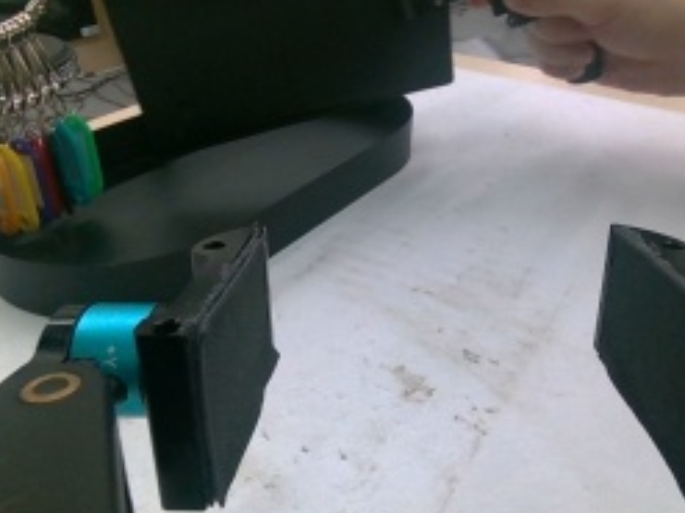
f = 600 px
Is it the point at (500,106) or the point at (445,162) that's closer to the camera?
Should be the point at (445,162).
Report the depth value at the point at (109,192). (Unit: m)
Somewhere near 0.383 metres.
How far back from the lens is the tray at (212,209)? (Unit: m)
I'd estimate 0.365 metres.
